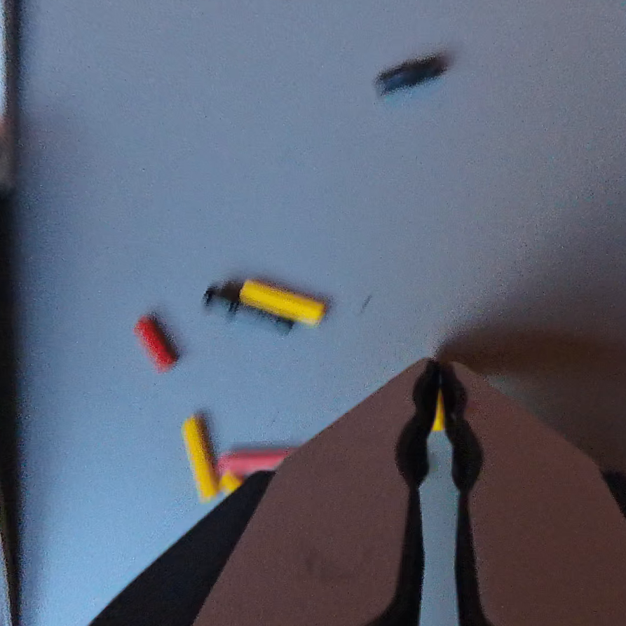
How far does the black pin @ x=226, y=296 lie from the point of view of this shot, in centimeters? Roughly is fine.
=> ~17 cm
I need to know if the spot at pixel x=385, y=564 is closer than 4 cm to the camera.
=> No
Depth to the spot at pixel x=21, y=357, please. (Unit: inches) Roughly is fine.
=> ~8 in
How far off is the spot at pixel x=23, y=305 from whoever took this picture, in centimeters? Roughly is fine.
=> ~20 cm
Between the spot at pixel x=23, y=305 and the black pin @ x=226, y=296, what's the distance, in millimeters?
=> ~67 mm
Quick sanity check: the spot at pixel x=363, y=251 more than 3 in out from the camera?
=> Yes
